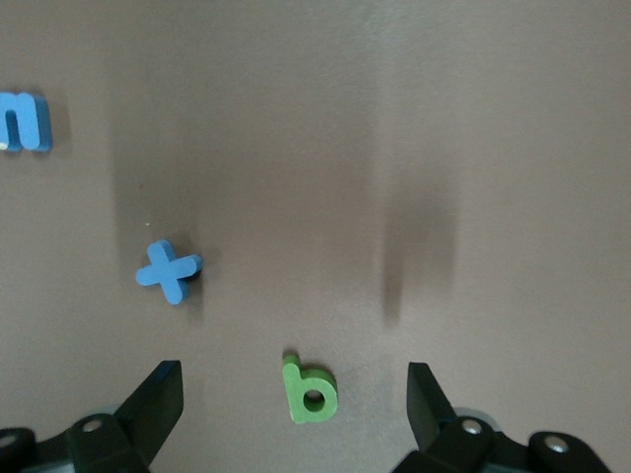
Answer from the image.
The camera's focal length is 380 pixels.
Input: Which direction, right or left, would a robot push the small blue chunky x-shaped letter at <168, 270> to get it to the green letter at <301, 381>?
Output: Right
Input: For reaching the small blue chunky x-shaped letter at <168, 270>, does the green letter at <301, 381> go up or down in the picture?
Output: Up
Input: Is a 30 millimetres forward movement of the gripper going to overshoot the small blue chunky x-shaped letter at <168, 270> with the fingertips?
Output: Yes
